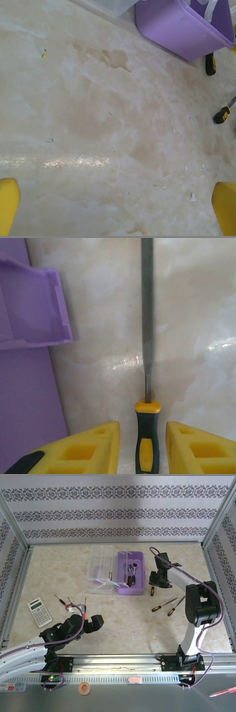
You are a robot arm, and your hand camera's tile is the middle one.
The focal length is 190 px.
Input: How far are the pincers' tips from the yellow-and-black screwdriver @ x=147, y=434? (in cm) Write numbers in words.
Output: Three centimetres.
